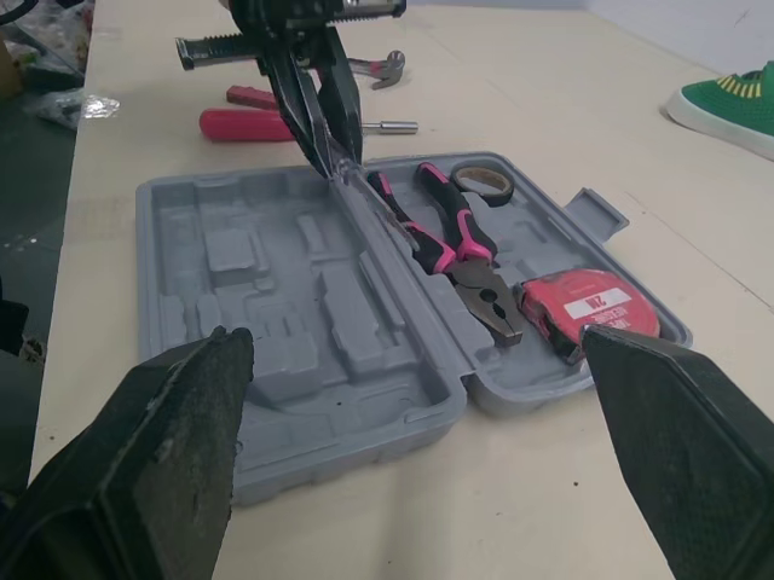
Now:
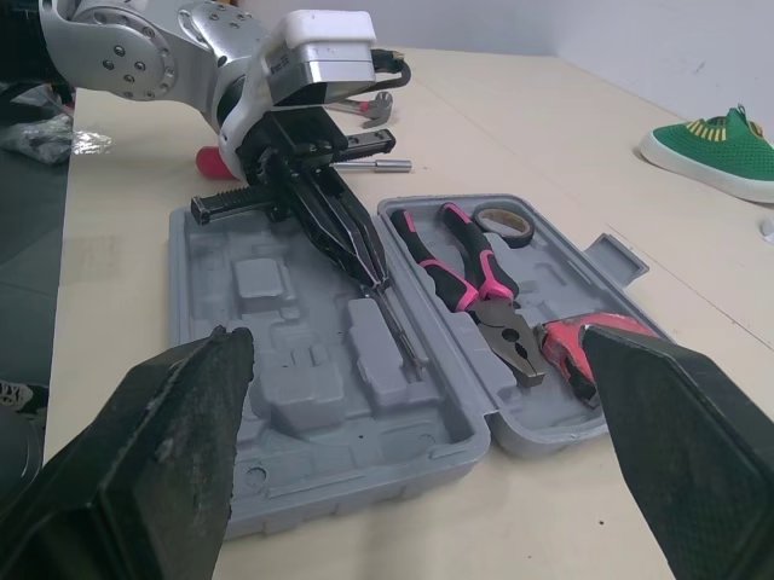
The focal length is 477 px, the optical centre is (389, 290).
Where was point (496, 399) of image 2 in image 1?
[473, 360]
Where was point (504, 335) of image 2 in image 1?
[482, 296]
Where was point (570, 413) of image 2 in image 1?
[548, 371]
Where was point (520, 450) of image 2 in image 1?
[498, 409]
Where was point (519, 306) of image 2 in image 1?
[498, 265]
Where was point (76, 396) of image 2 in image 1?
[50, 379]
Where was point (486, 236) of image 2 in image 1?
[465, 195]
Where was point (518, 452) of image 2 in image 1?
[495, 411]
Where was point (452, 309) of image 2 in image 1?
[429, 272]
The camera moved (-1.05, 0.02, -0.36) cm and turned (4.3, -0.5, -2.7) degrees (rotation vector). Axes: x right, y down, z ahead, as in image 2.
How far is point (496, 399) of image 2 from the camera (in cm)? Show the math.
Match in image 1: (473, 360)
Lens distortion: small
Corrected for the turn = (473, 360) rotated by (-4.3, 0.5, 2.7) degrees = (474, 401)
Disparity in x = 474 - 496 = -22 px
Pixels from centre = 474 - 389 = 85 px
Depth = (focal length * move right - pixels from centre * move ahead) / disparity = (477 * (-1.05) - 85 * (-0.36)) / (-22) = (-500.85 - (-30.6)) / (-22) = -470.25 / (-22) = 21.4 cm
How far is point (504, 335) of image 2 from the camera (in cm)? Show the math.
Match in image 1: (482, 296)
Lens distortion: small
Corrected for the turn = (482, 296) rotated by (-4.3, 0.5, 2.7) degrees = (485, 336)
Disparity in x = 485 - 504 = -19 px
Pixels from centre = 485 - 389 = 96 px
Depth = (focal length * move right - pixels from centre * move ahead) / disparity = (477 * (-1.05) - 96 * (-0.36)) / (-19) = (-500.85 - (-34.56)) / (-19) = -466.29 / (-19) = 24.5 cm
